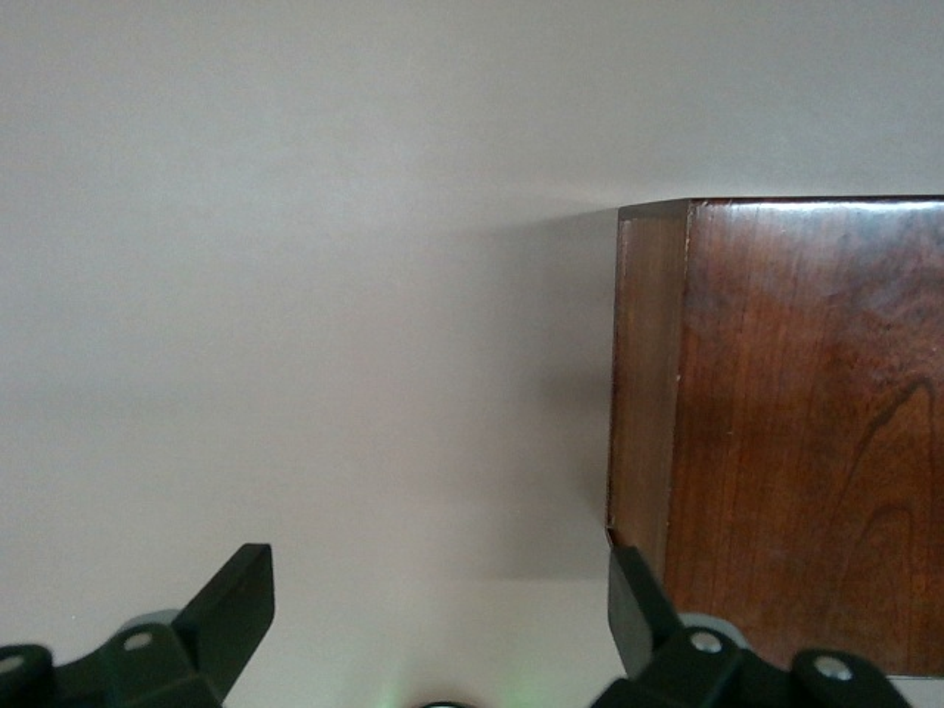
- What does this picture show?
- It shows an open black gripper near a shiny brown wooden box-like object against a plain pale background.
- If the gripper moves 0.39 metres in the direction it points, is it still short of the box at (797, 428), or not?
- nope
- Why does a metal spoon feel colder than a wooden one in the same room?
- Metal conducts heat away from your hand faster than wood does.
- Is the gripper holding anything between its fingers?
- No, nothing is between them.
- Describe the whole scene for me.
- A glossy reddish-brown wooden piece, shaped like a box or cabinet, stands on the right in front of a plain pale surface and casts a soft shadow to its left. Two black gripper fingers reach in from the bottom corners. A faint green glow shows along the bottom edge between them.
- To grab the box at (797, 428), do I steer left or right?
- right
